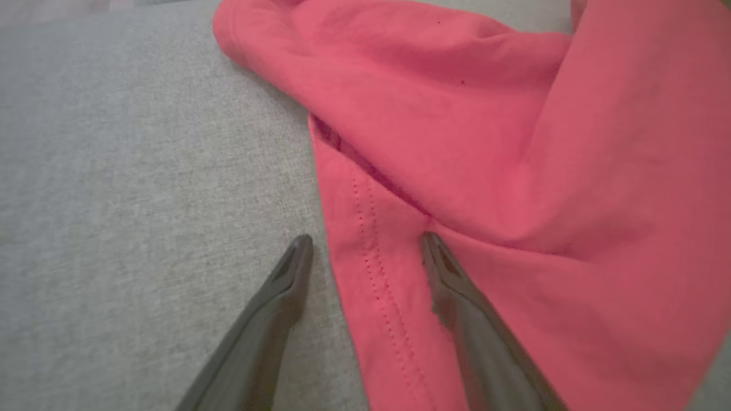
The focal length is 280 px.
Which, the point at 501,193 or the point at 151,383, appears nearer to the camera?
the point at 151,383

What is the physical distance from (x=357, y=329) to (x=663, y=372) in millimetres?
91

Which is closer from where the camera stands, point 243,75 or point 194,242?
point 194,242

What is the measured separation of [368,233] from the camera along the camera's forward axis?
3.90 inches

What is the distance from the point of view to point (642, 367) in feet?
0.253

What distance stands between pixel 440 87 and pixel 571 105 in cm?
5.8

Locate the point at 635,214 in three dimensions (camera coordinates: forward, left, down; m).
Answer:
(0.093, -0.094, -0.001)

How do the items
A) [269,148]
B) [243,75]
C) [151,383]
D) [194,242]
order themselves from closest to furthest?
[151,383] → [194,242] → [269,148] → [243,75]

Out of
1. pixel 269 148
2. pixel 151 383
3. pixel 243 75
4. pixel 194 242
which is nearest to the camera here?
pixel 151 383

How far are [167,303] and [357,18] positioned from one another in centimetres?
16.2

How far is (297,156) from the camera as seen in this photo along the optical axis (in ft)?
0.394

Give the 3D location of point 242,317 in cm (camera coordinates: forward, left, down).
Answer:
(7.1, 3.1, 2.5)

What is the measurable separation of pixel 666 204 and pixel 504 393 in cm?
9.7

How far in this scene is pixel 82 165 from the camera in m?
0.110

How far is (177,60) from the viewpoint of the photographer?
151 millimetres

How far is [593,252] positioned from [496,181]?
0.133 feet

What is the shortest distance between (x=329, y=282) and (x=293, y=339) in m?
0.021

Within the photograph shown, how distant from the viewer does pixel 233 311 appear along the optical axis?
8.8 cm

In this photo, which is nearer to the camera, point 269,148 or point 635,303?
point 635,303

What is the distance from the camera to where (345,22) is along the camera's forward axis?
0.150 m

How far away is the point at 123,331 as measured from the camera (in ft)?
0.269

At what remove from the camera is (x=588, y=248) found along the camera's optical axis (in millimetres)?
94

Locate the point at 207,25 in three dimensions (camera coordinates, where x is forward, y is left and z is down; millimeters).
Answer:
(175, 103, -125)
